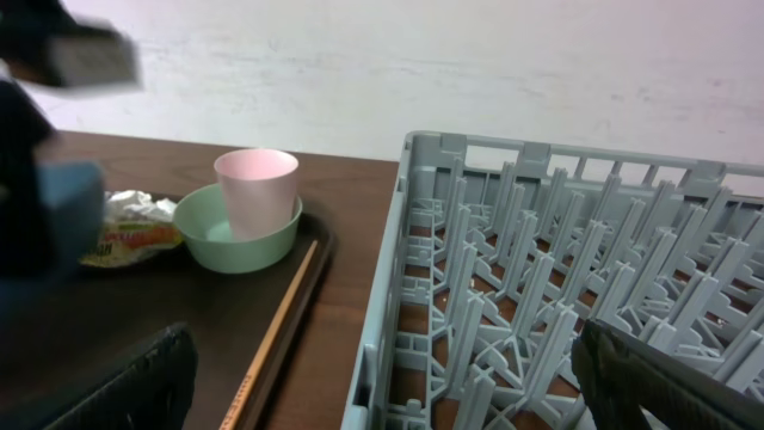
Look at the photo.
**Question:** After spinning the image half a turn, is the mint-green bowl seen at x=233, y=244 on the left-hand side?
A: yes B: no
**Answer:** B

**Question:** Because of the yellow wrapper seen at x=135, y=240, which side of the frame is the safe lane, right or left?
A: left B: right
**Answer:** B

**Question:** To set a cup down as far from the yellow wrapper seen at x=135, y=240 as possible, which side of the image should it go on, right or left?
A: left B: right
**Answer:** B

**Question:** Between the mint-green bowl seen at x=233, y=244 and the image centre, which has the larger pixel x-coordinate, the object or the centre?
A: the object B: the centre
**Answer:** B

